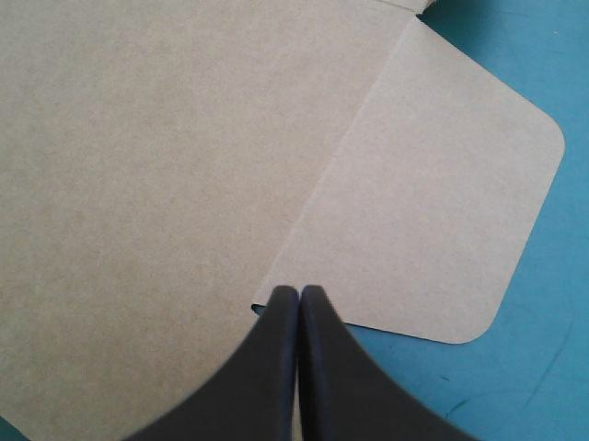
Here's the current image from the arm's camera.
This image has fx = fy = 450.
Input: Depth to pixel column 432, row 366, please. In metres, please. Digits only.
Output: 0.193
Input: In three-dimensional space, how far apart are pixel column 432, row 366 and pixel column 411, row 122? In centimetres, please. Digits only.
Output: 11.7
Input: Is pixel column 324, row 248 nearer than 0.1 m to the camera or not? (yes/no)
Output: No
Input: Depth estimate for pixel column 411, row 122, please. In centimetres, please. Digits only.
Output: 23.3
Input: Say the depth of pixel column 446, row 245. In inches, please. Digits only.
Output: 8.2
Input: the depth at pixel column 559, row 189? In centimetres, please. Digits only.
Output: 21.3
